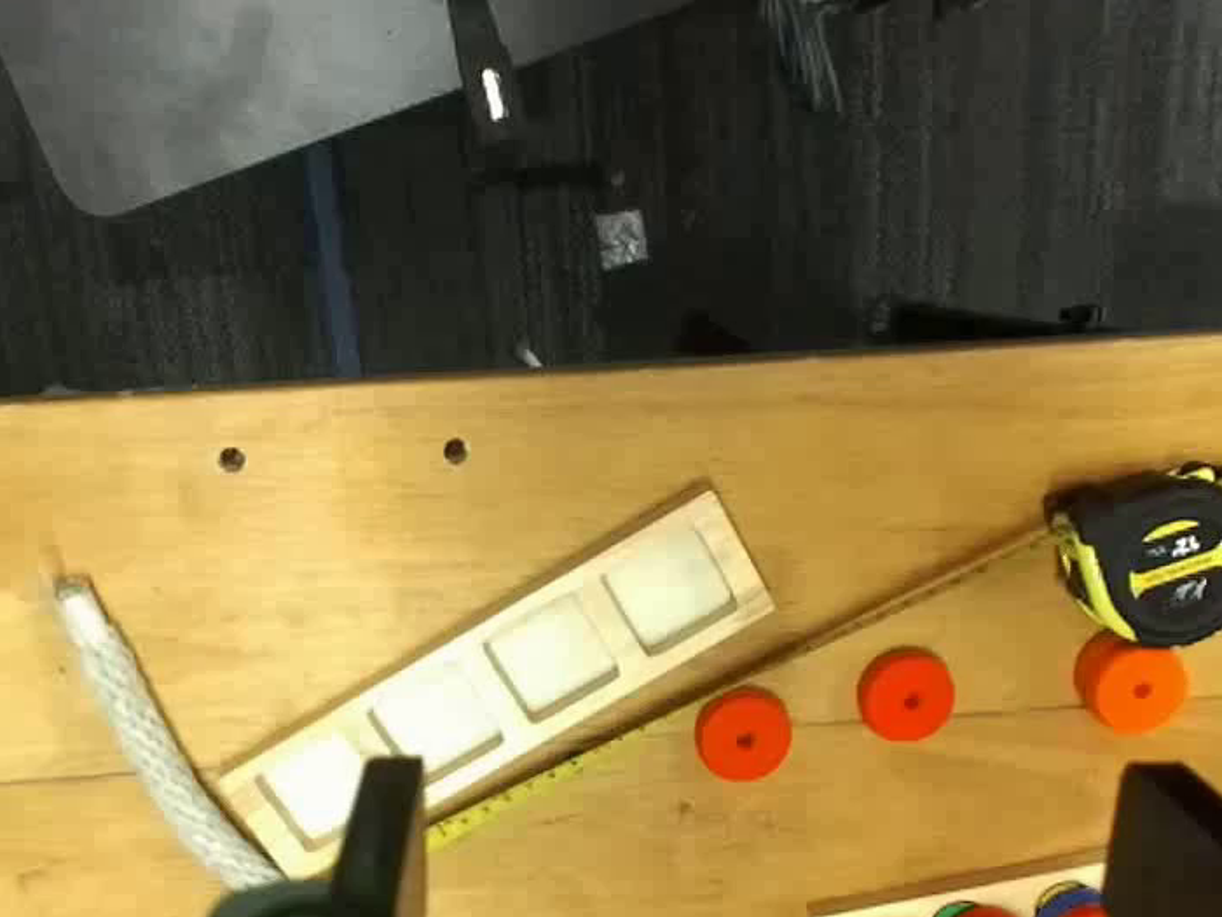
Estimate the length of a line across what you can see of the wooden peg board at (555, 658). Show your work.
True size ~ 21.6 cm
Endpoints: (253, 836), (744, 548)
Apparent size = sqrt((744 - 253)**2 + (836 - 548)**2) = 569 px
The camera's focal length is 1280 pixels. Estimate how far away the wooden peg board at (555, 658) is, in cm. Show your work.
Distance from the camera = focal length * true size / apparent size = 1280 * 21.6 / 569 = 48.6 cm
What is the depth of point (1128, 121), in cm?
131.1
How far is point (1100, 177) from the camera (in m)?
1.326
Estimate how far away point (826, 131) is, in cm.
128.9
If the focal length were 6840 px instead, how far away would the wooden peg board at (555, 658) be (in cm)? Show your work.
Distance from the camera = focal length * true size / apparent size = 6840 * 21.6 / 569 = 259.7 cm
